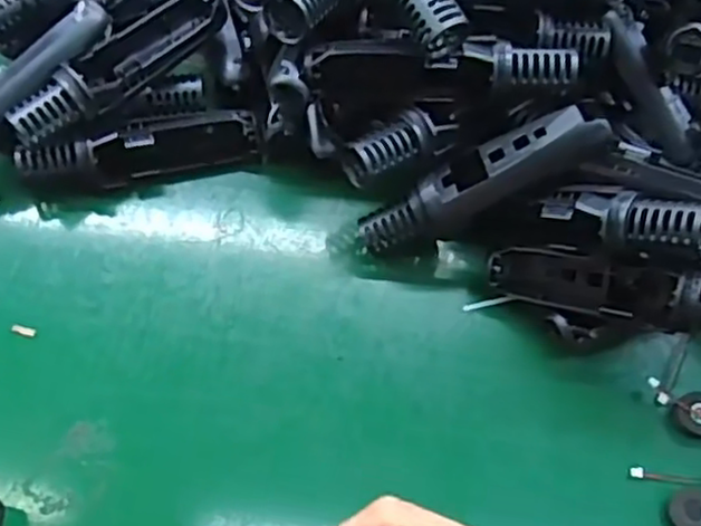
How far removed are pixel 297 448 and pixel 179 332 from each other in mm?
79

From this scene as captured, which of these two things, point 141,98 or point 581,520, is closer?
point 581,520

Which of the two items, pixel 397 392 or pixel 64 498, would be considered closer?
pixel 64 498

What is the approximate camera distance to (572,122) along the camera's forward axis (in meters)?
0.349

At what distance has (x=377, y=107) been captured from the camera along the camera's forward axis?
386 millimetres

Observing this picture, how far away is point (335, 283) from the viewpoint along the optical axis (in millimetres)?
388

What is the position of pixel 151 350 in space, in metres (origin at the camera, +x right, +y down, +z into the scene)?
(-0.095, 0.042, 0.364)

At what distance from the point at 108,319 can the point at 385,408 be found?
139 millimetres

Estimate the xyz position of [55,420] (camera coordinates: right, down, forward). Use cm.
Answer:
(-13.5, 7.2, 34.6)

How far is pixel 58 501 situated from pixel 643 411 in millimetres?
273

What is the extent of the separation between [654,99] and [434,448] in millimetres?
207

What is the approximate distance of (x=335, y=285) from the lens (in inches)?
15.24

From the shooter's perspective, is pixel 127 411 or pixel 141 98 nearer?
pixel 127 411

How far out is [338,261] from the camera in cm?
39.6

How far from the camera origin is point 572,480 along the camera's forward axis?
1.168 feet

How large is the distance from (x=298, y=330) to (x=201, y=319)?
0.156ft

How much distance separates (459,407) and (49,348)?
19.6 cm

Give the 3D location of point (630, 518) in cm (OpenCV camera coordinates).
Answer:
(12.4, 11.4, 35.3)

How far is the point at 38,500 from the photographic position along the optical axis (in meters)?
0.332

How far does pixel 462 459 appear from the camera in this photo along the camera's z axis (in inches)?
14.12

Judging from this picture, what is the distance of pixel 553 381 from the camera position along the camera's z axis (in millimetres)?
377
